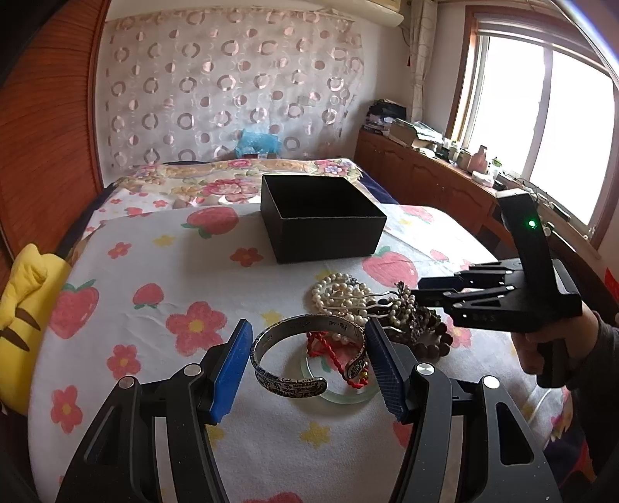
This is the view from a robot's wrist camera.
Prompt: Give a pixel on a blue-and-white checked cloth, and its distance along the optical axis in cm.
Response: I don't see the blue-and-white checked cloth anywhere in the frame.

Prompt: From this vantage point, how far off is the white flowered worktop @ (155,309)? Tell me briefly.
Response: The white flowered worktop @ (155,309) sits 18.5 cm from the camera.

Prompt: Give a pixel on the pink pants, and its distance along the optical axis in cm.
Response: I don't see any pink pants in this image.

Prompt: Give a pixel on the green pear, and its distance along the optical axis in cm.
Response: I can't see the green pear here.

